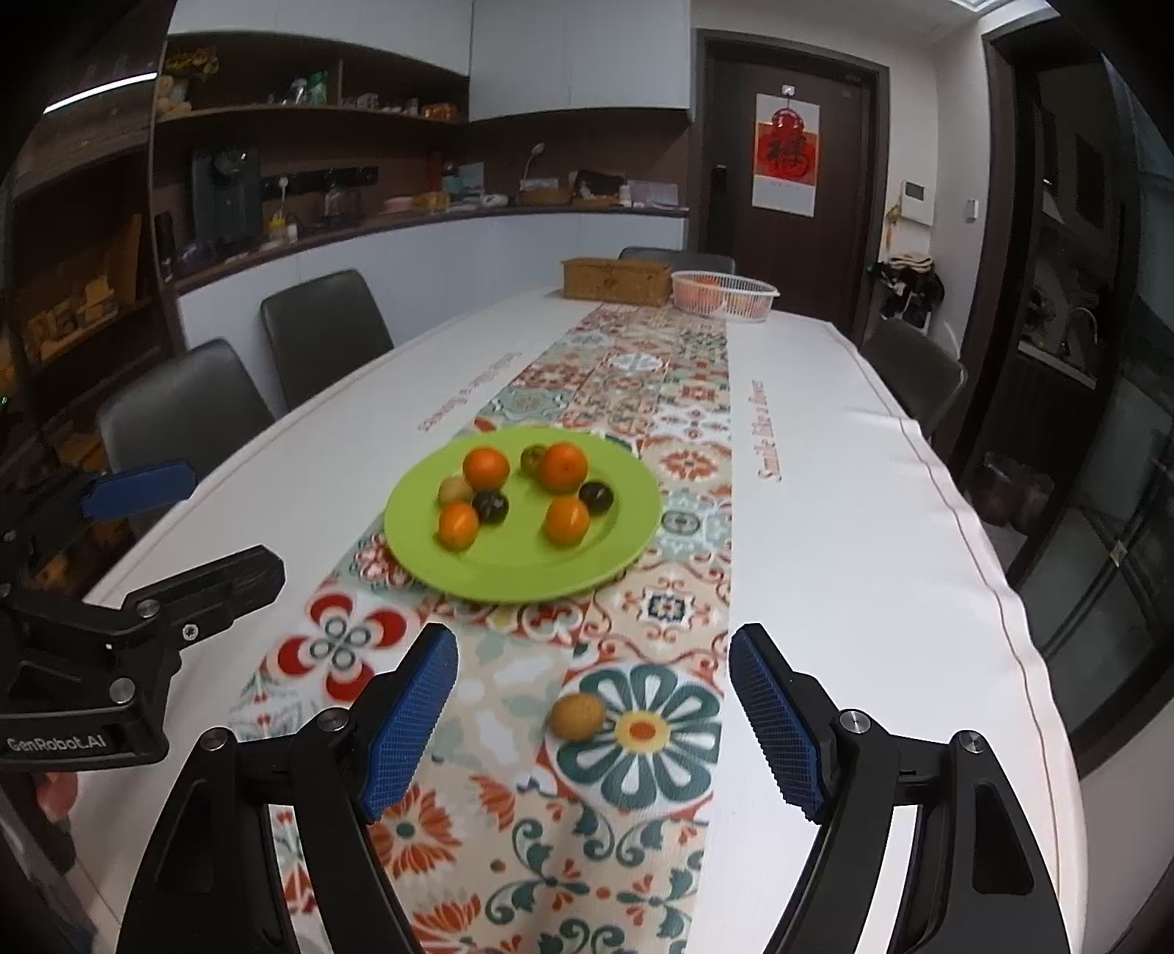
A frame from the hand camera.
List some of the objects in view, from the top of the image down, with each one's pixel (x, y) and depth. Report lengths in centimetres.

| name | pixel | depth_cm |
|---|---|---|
| white wall intercom | [916, 199] | 138.1 |
| gray chair | [678, 260] | 118.7 |
| brown woven box | [632, 282] | 97.1 |
| white plastic basket | [712, 294] | 91.5 |
| gray chair | [320, 331] | 94.8 |
| gray chair | [926, 381] | 55.5 |
| orange fruit | [563, 467] | 35.6 |
| orange fruit | [484, 468] | 35.8 |
| brown round fruit | [454, 488] | 34.9 |
| dark purple fruit | [598, 497] | 34.3 |
| dark purple fruit | [491, 507] | 33.4 |
| orange fruit | [567, 520] | 31.7 |
| orange fruit | [458, 522] | 31.0 |
| green plate | [513, 561] | 31.5 |
| brown round fruit | [580, 716] | 20.5 |
| patterned table runner | [558, 802] | 18.6 |

